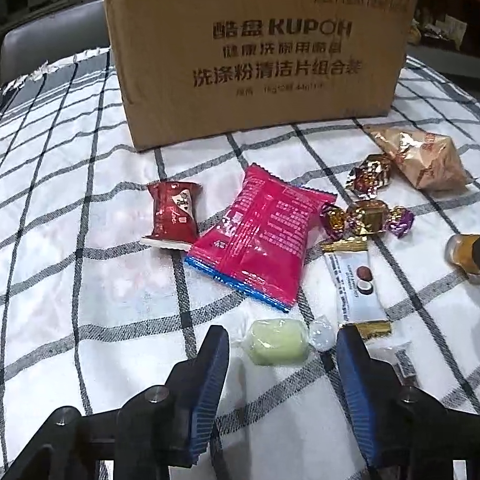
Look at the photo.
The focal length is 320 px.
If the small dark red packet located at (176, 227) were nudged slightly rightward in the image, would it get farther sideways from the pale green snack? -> no
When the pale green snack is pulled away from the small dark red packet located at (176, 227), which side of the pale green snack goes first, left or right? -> right
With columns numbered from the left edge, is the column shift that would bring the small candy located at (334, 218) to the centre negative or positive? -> negative
